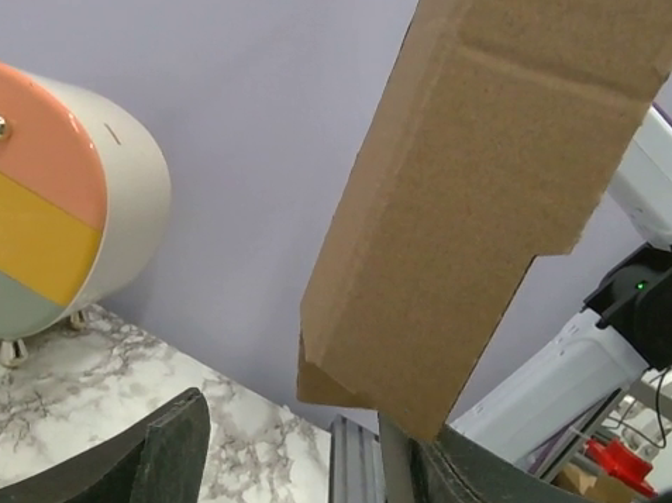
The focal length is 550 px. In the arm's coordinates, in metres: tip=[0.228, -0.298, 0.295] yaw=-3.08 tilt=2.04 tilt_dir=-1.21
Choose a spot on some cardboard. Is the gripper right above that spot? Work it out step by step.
Cardboard: at (521, 86)
Where the gripper would land: below the picture
Error right in the picture ≈ -0.002 m
Error up in the picture ≈ -0.038 m, after correcting for the viewing angle (in raw pixels, the point is above the landing spot)
Picture right, in the arm's axes = (cos(yaw), sin(yaw)) = (cos(-3.08), sin(-3.08)) = (-0.998, -0.062)
Picture up, in the arm's axes = (-sin(yaw), cos(yaw)) = (0.062, -0.998)
Move = error right * picture right + error up * picture up = -0.002 * (-0.998, -0.062) + (-0.038) * (0.062, -0.998) = (0.000, 0.038) m
New position = tip + move = (0.228, -0.298) + (0.000, 0.038) = (0.228, -0.260) m
Length of the move = sqrt(0.000^2 + 0.038^2) = 0.038 m
Lined up (within 0.02 m)? 0.038 >= 0.02, so no
